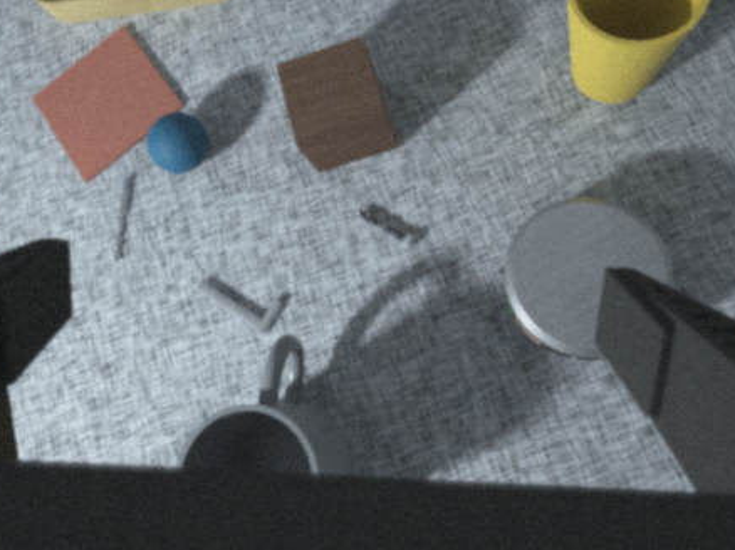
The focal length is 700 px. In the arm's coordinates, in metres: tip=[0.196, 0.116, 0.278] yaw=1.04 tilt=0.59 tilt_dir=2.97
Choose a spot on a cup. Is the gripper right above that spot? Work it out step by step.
Cup: at (631, 5)
Where the gripper would land: (445, 360)
Offset right in the image ≈ 0.107 m
Offset up in the image ≈ 0.201 m
Image right, in the arm's axes = (cos(yaw), sin(yaw)) = (cos(1.04), sin(1.04)) = (0.506, 0.862)
Image up, in the arm's axes = (-sin(yaw), cos(yaw)) = (-0.862, 0.506)
Move = offset right × image right + offset up × image up = 0.107 × (0.506, 0.862) + 0.201 × (-0.862, 0.506) = (-0.119, 0.194) m
New position = tip + move = (0.196, 0.116) + (-0.119, 0.194) = (0.077, 0.310) m
Distance to move = √((-0.119)² + 0.194²) = 0.228 m
Lined up (within 0.02 m)? 0.228 ≥ 0.02, so no
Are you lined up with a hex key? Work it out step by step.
Hex key: at (242, 311)
Where the gripper would land: (445, 360)
Offset right in the image ≈ -0.123 m
Offset up in the image ≈ 0.024 m
Image right, in the arm's axes = (cos(yaw), sin(yaw)) = (cos(1.04), sin(1.04)) = (0.506, 0.862)
Image up, in the arm's axes = (-sin(yaw), cos(yaw)) = (-0.862, 0.506)
Move = offset right × image right + offset up × image up = -0.123 × (0.506, 0.862) + 0.024 × (-0.862, 0.506) = (-0.083, -0.094) m
New position = tip + move = (0.196, 0.116) + (-0.083, -0.094) = (0.113, 0.022) m
Distance to move = √((-0.083)² + (-0.094)²) = 0.125 m
Lined up (within 0.02 m)? 0.125 ≥ 0.02, so no
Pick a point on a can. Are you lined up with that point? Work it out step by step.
Can: at (573, 269)
Where the gripper would land: (445, 360)
Offset right in the image ≈ 0.069 m
Offset up in the image ≈ 0.047 m
Image right, in the arm's axes = (cos(yaw), sin(yaw)) = (cos(1.04), sin(1.04)) = (0.506, 0.862)
Image up, in the arm's axes = (-sin(yaw), cos(yaw)) = (-0.862, 0.506)
Move = offset right × image right + offset up × image up = 0.069 × (0.506, 0.862) + 0.047 × (-0.862, 0.506) = (-0.006, 0.083) m
New position = tip + move = (0.196, 0.116) + (-0.006, 0.083) = (0.190, 0.199) m
Distance to move = √((-0.006)² + 0.083²) = 0.083 m
Lined up (within 0.02 m)? 0.083 ≥ 0.02, so no
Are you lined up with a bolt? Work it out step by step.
Bolt: at (388, 228)
Where the gripper would land: (445, 360)
Offset right in the image ≈ -0.035 m
Offset up in the image ≈ 0.076 m
Image right, in the arm's axes = (cos(yaw), sin(yaw)) = (cos(1.04), sin(1.04)) = (0.506, 0.862)
Image up, in the arm's axes = (-sin(yaw), cos(yaw)) = (-0.862, 0.506)
Move = offset right × image right + offset up × image up = -0.035 × (0.506, 0.862) + 0.076 × (-0.862, 0.506) = (-0.083, 0.008) m
New position = tip + move = (0.196, 0.116) + (-0.083, 0.008) = (0.113, 0.124) m
Distance to move = √((-0.083)² + 0.008²) = 0.083 m
Lined up (within 0.02 m)? 0.083 ≥ 0.02, so no
